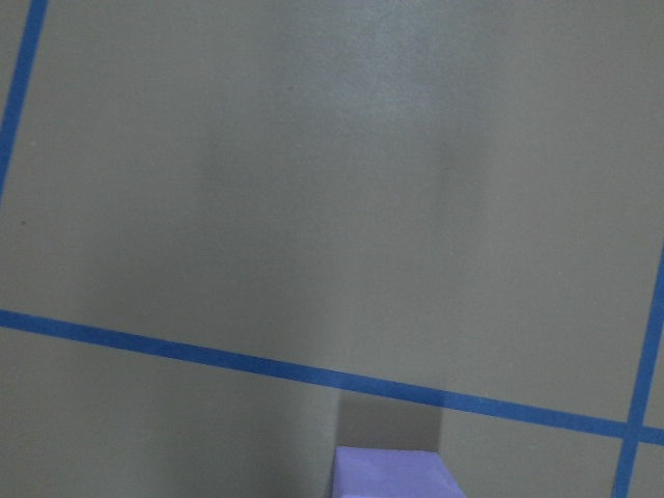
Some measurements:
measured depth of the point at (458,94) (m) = 0.284
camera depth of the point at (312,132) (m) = 0.282
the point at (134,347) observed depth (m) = 0.279
